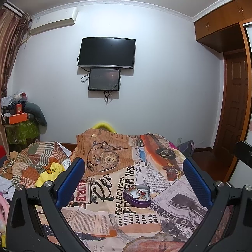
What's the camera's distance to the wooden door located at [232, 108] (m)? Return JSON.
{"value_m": 1.4}
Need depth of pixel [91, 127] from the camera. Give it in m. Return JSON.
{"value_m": 1.6}
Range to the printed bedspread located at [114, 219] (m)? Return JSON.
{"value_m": 0.3}
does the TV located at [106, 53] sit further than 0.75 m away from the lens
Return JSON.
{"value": true}
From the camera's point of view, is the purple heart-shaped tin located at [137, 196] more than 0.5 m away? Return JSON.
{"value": false}
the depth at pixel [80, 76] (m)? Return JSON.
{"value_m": 1.4}
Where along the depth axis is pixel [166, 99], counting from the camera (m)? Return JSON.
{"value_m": 1.6}
